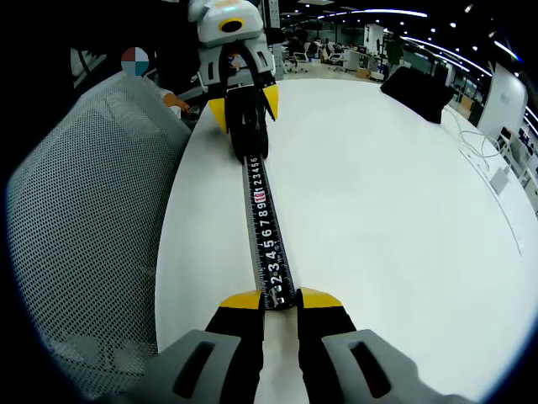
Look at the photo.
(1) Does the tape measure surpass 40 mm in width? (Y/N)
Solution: N
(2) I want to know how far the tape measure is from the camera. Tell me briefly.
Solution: The tape measure sits about 136 mm away.
